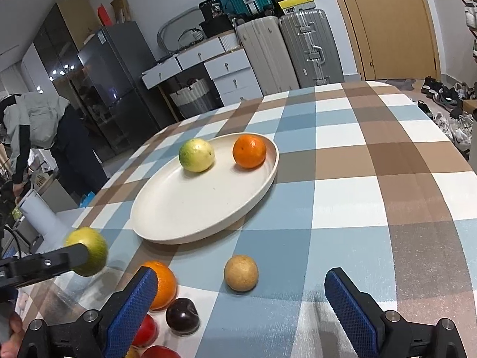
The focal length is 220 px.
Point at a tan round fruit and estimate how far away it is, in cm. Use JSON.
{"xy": [240, 273], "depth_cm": 14.8}
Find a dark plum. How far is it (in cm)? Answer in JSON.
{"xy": [181, 314], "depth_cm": 14.0}
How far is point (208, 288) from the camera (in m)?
0.172
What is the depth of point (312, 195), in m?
0.205
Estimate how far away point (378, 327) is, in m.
0.061
